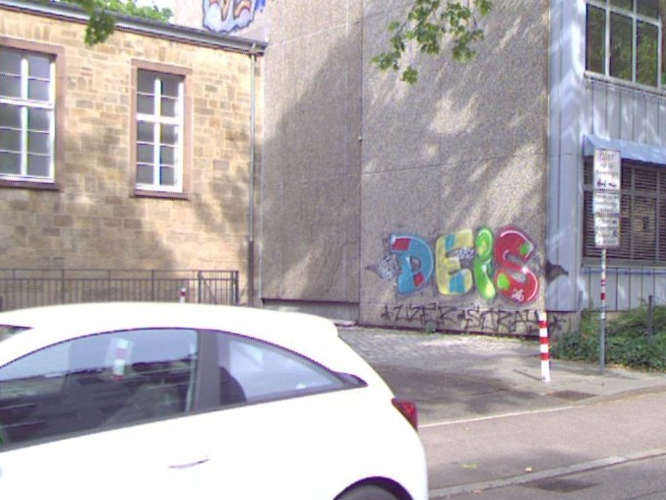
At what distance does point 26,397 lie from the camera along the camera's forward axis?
507 centimetres

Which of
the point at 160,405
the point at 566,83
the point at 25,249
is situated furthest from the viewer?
the point at 25,249

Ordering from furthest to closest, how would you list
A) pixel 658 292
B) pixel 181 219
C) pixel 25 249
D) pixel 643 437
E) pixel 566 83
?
1. pixel 181 219
2. pixel 25 249
3. pixel 658 292
4. pixel 566 83
5. pixel 643 437

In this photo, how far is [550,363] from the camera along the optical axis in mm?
14959

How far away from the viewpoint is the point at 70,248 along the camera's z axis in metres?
24.3

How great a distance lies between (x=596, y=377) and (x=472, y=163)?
874 centimetres

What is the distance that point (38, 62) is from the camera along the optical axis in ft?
79.7

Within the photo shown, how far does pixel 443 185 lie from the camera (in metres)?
22.1

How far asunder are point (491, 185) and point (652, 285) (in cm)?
418

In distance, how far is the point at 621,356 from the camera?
1513 centimetres

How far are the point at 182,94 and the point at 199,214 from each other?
3.07m

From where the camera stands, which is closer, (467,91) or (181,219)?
(467,91)

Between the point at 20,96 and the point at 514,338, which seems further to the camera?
the point at 20,96

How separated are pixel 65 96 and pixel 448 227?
991 centimetres

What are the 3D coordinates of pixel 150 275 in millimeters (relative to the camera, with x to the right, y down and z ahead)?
(-4755, 637, 25677)

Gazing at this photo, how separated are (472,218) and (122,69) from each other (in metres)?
9.96

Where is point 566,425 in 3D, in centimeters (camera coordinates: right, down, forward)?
(250, 181, 1033)

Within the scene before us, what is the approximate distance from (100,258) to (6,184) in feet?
9.62

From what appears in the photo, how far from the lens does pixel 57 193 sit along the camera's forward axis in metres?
24.1

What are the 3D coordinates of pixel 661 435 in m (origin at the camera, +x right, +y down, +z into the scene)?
(3.46, 1.88, 10.13)

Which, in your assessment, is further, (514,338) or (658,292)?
(658,292)

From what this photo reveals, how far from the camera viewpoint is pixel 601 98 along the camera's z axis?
65.8ft

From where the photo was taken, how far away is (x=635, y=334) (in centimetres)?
1656
